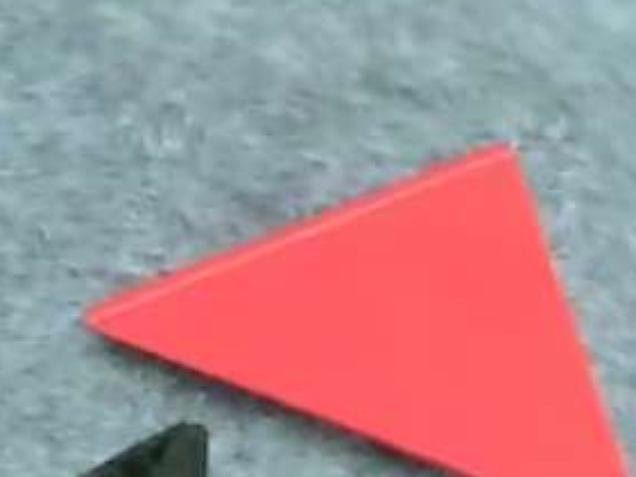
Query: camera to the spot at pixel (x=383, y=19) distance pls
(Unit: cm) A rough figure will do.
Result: 16 cm
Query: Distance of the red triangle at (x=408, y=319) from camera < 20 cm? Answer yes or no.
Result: yes
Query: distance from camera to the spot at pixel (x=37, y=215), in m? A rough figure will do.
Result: 0.15 m
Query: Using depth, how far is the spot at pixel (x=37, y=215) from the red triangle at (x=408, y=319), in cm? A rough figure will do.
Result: 6 cm
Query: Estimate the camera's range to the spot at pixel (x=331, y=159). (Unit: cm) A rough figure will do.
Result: 16 cm
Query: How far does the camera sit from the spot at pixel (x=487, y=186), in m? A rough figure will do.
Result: 0.15 m
